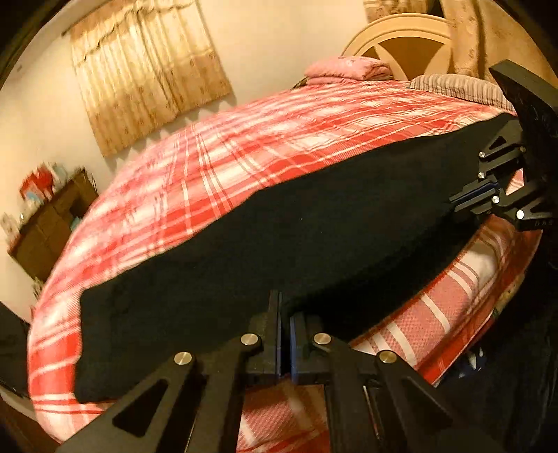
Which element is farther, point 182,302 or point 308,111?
point 308,111

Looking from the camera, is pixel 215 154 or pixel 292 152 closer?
pixel 292 152

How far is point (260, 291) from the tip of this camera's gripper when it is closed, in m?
0.014

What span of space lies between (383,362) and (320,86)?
1472mm

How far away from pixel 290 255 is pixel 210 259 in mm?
68

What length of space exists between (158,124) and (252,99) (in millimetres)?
1048

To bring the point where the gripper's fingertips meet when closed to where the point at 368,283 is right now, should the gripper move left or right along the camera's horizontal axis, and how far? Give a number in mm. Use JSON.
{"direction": "right", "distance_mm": 53}

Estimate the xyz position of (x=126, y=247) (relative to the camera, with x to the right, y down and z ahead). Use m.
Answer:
(-0.218, 0.010, 0.245)

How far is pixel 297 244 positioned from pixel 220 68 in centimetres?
237.0

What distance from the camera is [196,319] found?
0.425ft

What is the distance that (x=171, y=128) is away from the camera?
182.7cm

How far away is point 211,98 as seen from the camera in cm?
176.3

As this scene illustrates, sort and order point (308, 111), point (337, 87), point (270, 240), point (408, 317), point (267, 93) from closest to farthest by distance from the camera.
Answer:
point (408, 317) < point (270, 240) < point (308, 111) < point (337, 87) < point (267, 93)

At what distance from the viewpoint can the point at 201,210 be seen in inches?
10.57

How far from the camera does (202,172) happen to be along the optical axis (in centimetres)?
37.7

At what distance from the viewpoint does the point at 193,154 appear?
51.2 centimetres

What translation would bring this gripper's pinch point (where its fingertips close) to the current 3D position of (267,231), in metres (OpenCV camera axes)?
(-0.011, -0.042, 0.045)

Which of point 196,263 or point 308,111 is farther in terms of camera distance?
point 308,111

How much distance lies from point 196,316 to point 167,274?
0.190 ft

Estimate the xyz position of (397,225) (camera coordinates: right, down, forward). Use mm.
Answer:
(86, -10, 141)

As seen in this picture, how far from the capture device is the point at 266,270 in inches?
5.75

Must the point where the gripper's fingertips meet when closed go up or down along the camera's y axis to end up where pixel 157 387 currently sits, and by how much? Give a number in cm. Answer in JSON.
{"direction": "down", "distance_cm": 1.7}

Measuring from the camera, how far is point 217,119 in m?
0.954

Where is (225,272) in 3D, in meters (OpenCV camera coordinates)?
(-0.042, 0.024, 0.156)

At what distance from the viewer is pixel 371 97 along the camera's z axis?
60.5 centimetres

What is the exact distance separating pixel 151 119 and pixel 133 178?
1738 mm

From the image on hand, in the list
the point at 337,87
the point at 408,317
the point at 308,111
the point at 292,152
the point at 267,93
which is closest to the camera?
the point at 408,317
